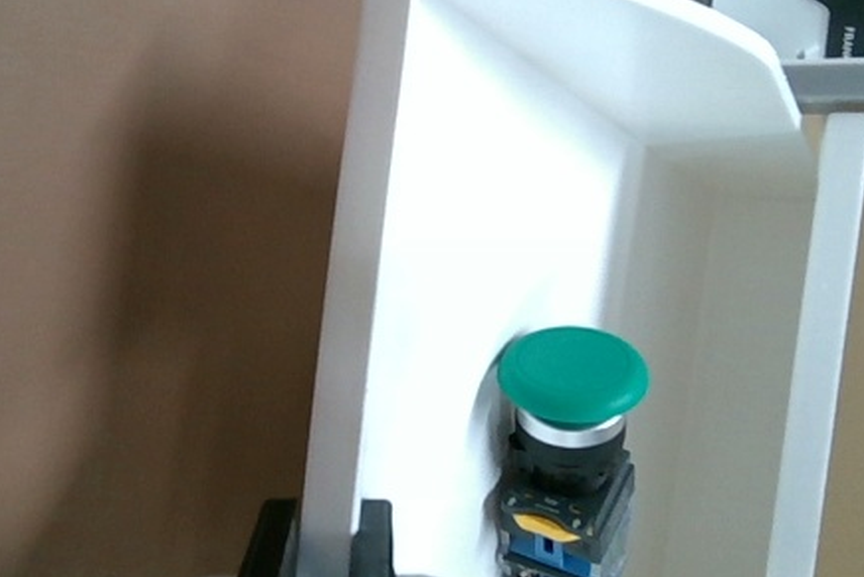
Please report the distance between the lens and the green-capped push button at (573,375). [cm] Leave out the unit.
21.6
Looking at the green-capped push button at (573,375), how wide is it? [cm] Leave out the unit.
4.2
